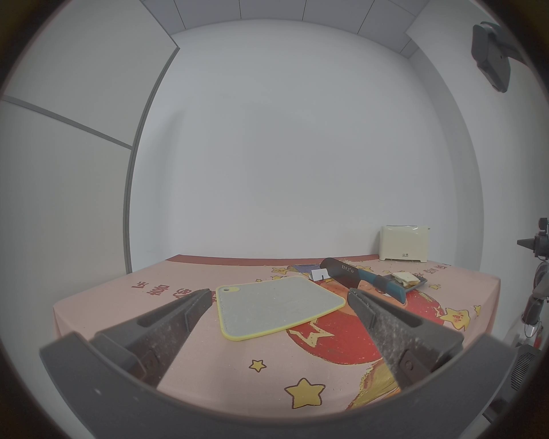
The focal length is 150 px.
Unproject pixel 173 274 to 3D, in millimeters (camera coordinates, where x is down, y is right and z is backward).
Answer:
(177, -333, -411)

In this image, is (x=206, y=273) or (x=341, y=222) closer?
(x=206, y=273)

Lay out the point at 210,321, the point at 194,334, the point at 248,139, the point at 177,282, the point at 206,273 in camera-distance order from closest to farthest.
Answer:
1. the point at 194,334
2. the point at 210,321
3. the point at 177,282
4. the point at 206,273
5. the point at 248,139

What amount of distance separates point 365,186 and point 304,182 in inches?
13.46

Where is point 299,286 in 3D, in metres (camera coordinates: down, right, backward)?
(0.177, 0.064, -0.374)

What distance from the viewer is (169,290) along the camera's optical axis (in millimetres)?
304

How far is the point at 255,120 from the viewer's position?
27.43 inches

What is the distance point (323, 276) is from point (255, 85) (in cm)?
106.0

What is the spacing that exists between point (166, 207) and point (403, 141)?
1.498 meters

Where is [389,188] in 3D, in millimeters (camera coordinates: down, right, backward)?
(-183, 657, -720)

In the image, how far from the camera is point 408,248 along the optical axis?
20.35 inches

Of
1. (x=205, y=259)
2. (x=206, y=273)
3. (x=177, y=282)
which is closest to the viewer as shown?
(x=177, y=282)

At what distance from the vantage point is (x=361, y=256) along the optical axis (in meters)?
0.671

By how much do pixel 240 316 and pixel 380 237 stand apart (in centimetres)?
68.2

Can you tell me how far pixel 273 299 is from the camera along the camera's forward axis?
0.307 metres

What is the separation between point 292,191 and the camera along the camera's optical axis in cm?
69.7

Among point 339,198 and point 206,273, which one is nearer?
point 206,273

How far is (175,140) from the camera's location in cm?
67.5

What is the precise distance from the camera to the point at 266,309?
267mm

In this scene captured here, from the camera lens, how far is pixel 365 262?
576mm

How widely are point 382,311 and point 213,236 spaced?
706mm

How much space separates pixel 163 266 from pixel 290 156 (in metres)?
0.735
